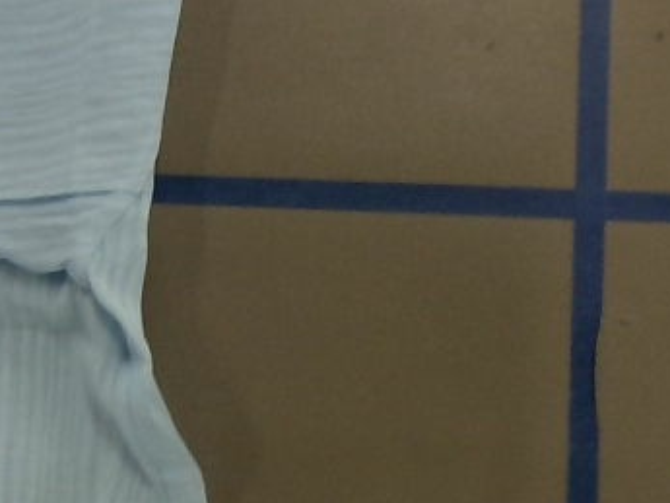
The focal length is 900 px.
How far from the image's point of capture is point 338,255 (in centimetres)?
29.2

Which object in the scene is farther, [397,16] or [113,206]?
[397,16]

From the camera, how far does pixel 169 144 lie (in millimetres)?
297

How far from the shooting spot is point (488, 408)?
0.942 feet

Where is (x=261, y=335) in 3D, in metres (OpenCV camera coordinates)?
(-0.024, 0.027, 0.289)

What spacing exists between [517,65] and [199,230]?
0.383 feet

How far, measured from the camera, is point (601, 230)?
296 millimetres

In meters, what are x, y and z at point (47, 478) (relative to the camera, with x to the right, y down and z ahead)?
(-0.092, 0.073, 0.278)

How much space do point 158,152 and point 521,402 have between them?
143 millimetres

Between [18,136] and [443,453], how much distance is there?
0.17m

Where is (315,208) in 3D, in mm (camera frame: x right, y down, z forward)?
(-6, -14, 295)

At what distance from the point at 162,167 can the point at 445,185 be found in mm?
93

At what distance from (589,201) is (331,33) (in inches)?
3.93

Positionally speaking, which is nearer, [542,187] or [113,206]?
[113,206]

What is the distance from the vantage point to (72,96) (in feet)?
0.94

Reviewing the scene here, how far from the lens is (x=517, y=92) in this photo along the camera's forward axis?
0.30 metres

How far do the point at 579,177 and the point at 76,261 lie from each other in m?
0.16

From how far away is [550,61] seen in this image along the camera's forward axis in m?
0.30

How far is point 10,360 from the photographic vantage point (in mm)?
282

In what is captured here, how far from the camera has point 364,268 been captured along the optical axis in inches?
11.50
